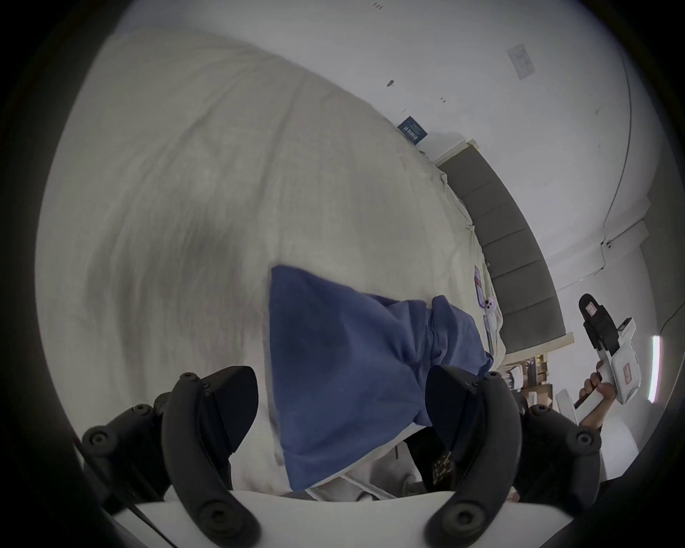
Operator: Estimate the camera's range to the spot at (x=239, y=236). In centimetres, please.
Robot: 15.6 centimetres
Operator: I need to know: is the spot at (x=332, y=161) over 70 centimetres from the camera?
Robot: no
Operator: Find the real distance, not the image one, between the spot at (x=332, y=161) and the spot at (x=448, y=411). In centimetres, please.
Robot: 34.1 centimetres
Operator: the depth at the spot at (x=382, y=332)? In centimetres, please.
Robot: 20.6 centimetres
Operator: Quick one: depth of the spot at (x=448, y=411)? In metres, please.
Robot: 0.071 metres
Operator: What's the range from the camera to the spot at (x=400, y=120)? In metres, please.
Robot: 0.874 metres
